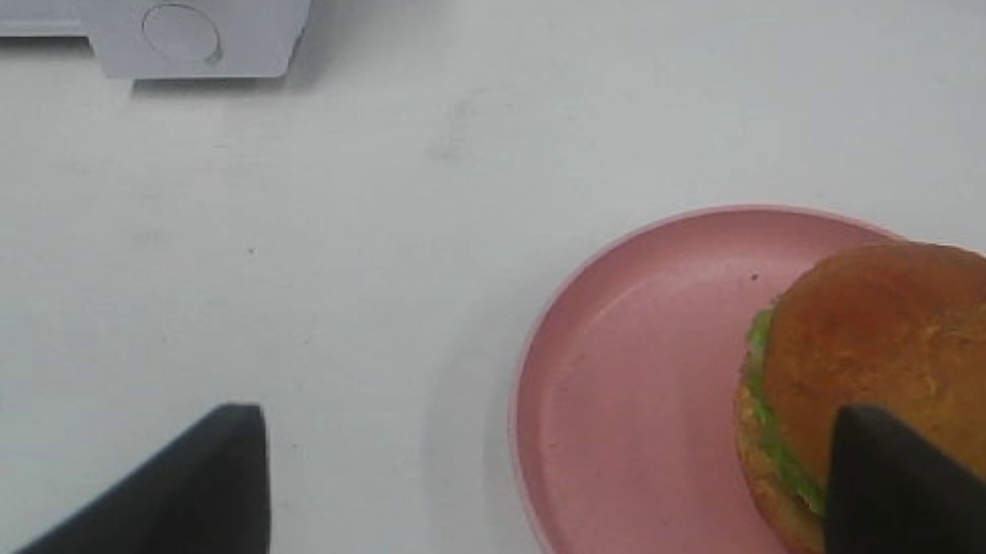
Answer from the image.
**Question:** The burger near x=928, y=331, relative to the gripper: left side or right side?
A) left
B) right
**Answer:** B

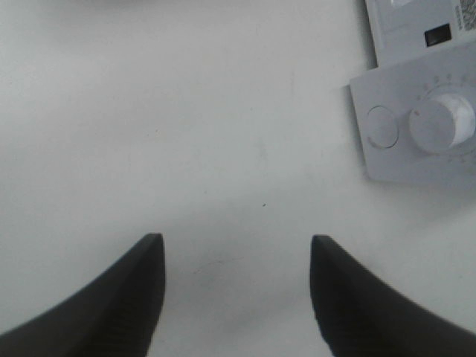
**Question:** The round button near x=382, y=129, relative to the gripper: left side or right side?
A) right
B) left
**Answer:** A

